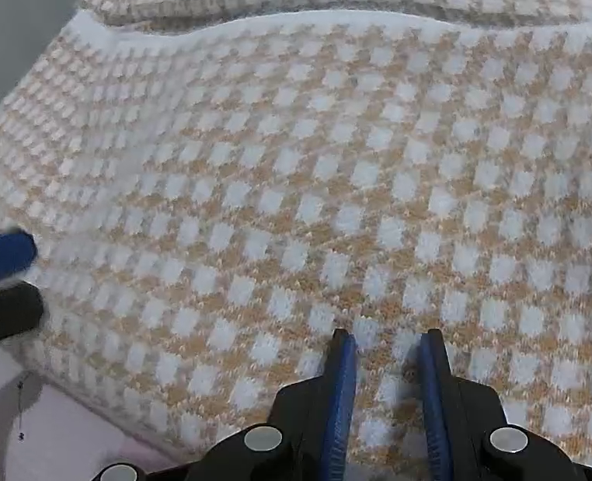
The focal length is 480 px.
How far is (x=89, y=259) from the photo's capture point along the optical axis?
0.569 feet

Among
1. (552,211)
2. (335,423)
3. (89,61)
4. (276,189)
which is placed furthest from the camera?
(89,61)

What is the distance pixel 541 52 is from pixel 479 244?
6.7cm

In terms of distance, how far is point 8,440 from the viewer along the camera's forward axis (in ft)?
0.538

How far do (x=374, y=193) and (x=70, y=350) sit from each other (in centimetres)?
12.2

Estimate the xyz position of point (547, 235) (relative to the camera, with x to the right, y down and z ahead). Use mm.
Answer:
(65, -1, 112)

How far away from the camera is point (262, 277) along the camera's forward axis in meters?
0.133

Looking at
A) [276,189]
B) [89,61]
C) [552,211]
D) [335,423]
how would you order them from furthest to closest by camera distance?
[89,61], [276,189], [552,211], [335,423]

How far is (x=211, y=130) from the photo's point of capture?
159 mm

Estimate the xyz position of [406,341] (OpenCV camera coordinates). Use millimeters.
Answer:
(27, 25, 113)

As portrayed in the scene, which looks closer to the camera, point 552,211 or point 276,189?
point 552,211

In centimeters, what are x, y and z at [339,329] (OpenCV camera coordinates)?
(1.0, 2.2, 11.8)

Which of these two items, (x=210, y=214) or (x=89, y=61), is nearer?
(x=210, y=214)

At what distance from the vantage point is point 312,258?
128mm

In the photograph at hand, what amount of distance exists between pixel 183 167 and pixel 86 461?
0.359ft

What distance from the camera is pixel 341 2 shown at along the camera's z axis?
0.582 ft

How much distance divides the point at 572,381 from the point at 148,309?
0.408 ft

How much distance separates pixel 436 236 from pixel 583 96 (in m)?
0.063

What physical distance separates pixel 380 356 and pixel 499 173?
6.0 cm

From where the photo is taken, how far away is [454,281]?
11.5cm

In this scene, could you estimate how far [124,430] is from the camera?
14.8 centimetres

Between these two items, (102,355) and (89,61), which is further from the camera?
(89,61)

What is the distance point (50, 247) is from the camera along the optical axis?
202 millimetres
